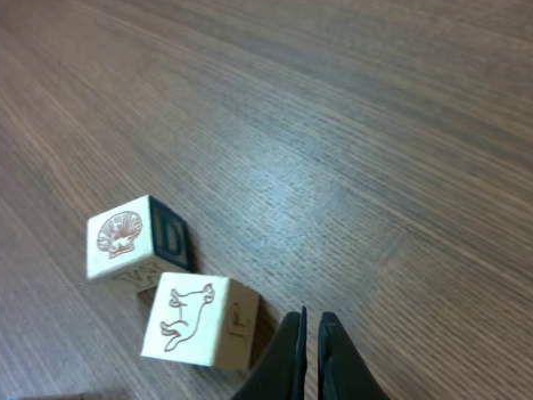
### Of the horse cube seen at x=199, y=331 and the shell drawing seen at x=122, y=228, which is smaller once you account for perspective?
The shell drawing.

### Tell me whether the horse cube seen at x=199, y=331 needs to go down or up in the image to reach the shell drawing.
Up.

